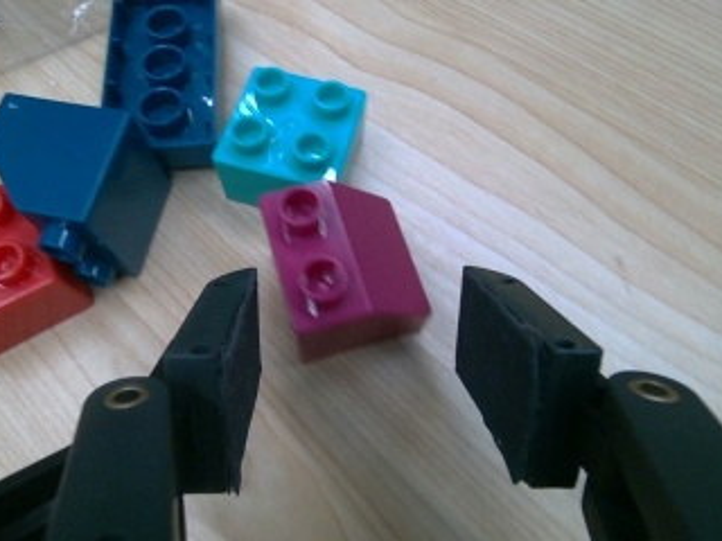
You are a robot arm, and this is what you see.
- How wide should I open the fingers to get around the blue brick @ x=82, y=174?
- 1.2 inches
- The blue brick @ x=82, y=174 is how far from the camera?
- 4.1 inches
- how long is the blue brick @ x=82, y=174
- 1.8 inches
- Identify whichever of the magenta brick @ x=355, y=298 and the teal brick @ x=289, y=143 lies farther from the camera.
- the teal brick
